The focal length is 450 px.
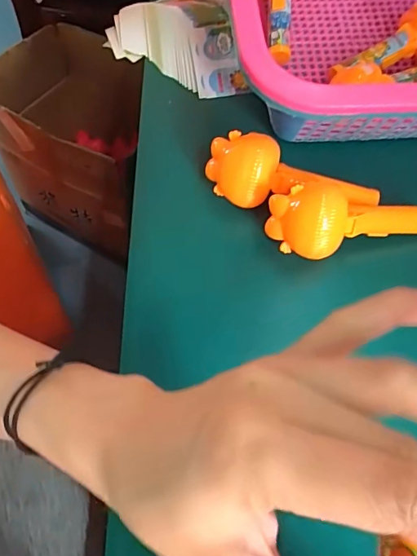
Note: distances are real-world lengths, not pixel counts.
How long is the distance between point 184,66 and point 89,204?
2.142 feet

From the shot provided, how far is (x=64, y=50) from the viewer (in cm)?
104.9

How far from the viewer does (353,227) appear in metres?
0.29

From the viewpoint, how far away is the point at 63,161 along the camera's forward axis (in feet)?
2.93

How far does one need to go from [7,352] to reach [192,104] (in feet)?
0.83

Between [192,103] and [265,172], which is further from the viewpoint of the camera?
[192,103]

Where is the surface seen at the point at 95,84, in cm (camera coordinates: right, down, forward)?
(-27.4, -47.3, 109.4)

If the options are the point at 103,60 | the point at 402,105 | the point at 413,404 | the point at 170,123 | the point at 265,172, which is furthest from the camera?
the point at 103,60

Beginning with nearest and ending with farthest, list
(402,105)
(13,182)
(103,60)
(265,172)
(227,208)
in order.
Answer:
1. (402,105)
2. (265,172)
3. (227,208)
4. (103,60)
5. (13,182)

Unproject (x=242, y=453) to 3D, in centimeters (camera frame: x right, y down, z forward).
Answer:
(1.0, 4.9, 12.8)

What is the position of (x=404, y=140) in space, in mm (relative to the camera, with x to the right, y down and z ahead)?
(152, -107, 353)

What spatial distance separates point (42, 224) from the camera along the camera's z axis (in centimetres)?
119.0

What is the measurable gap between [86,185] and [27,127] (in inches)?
6.11

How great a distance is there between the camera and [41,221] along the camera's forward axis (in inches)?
46.77

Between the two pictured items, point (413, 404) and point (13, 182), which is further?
point (13, 182)

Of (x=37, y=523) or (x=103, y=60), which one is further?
(x=103, y=60)

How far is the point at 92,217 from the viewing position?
103.3cm

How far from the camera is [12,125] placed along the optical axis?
2.958 ft

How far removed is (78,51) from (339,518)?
1.15 meters

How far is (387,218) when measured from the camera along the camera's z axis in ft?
0.96

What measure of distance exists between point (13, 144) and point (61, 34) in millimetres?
284

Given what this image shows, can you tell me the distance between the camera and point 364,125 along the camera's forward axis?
0.32 meters

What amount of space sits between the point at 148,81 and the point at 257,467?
36.4 cm
